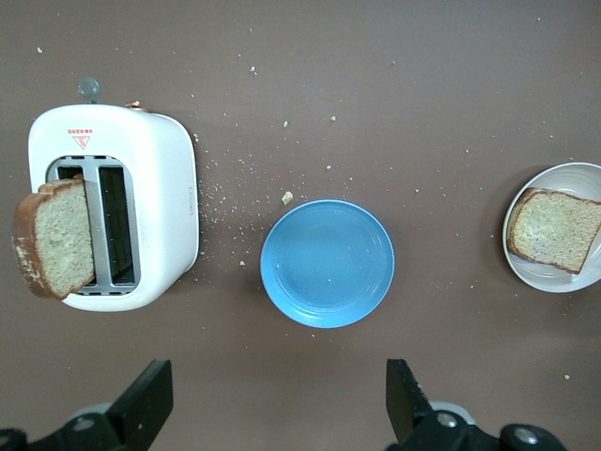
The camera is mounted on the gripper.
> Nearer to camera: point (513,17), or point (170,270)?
point (170,270)
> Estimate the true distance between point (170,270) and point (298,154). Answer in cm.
approximately 23.8 cm
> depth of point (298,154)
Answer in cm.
approximately 52.6 cm
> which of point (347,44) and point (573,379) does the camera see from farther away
point (573,379)
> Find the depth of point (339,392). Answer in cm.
approximately 61.0 cm
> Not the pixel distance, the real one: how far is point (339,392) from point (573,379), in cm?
approximately 40.0 cm
